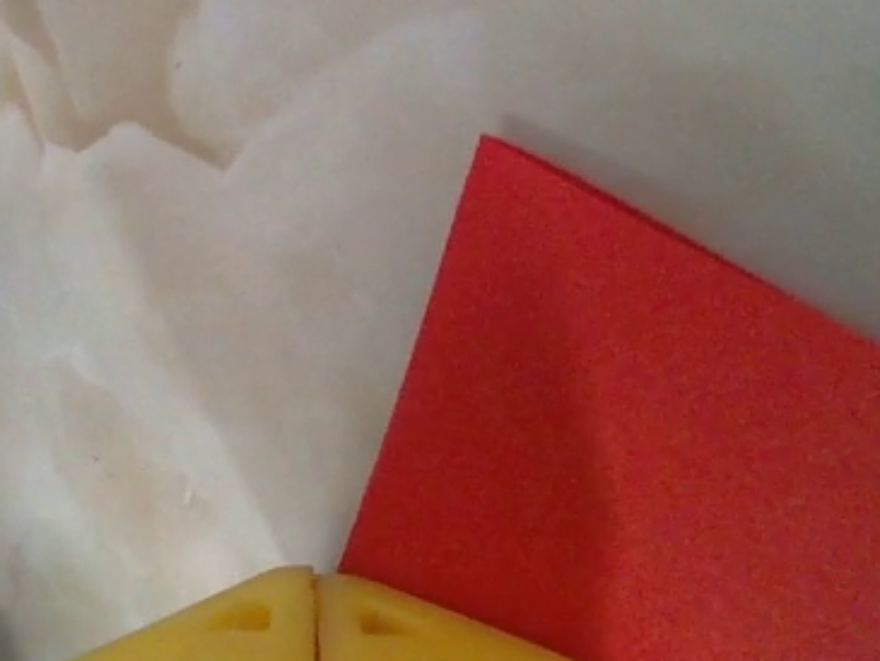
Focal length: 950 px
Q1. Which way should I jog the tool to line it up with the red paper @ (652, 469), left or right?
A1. right

